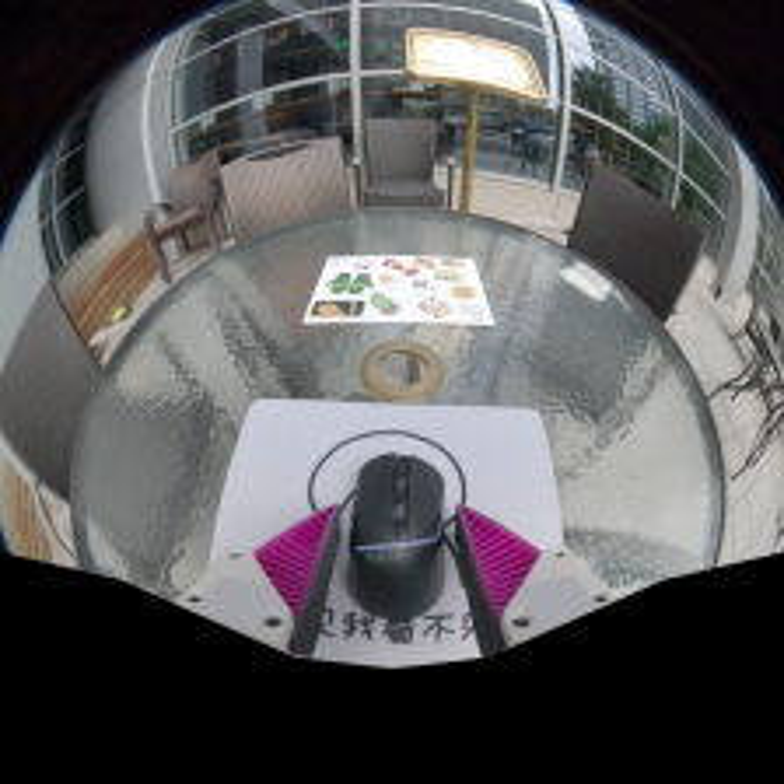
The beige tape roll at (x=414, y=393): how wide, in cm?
about 7.6 cm
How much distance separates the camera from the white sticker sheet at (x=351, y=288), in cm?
about 37.4 cm
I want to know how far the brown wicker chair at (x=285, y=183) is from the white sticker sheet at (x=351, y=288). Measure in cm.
about 93.2 cm
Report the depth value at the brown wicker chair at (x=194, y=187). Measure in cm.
about 175.3 cm
